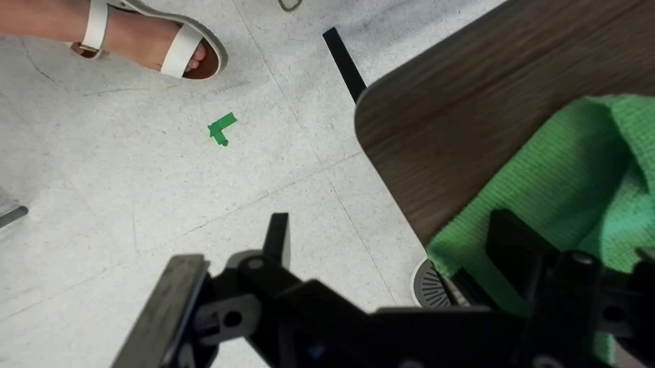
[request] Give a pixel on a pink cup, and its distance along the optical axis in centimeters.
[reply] No pink cup in view, so I can't say.
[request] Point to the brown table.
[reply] (440, 128)
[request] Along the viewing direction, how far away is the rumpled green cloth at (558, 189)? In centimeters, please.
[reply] approximately 14.4 cm
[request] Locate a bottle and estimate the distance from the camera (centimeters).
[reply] I can't see the bottle here.
